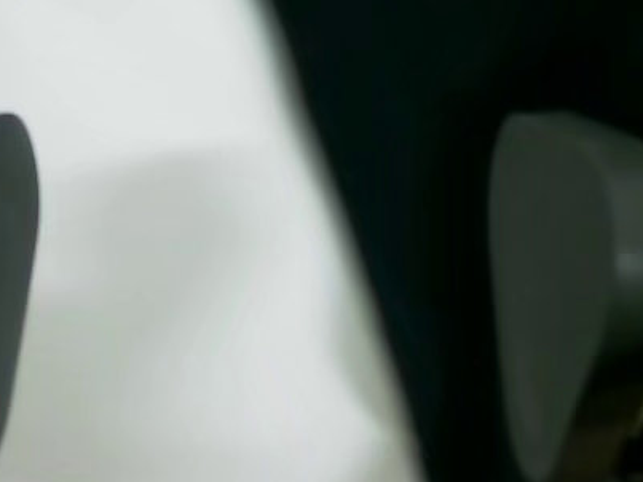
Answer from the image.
The vector from the surface at (433, 115) to the surface at (375, 136) has a length of 1.2 centimeters.
The depth of the surface at (367, 39) is 17.1 centimeters.
The range from the camera to the surface at (257, 238) is 18.6 centimeters.
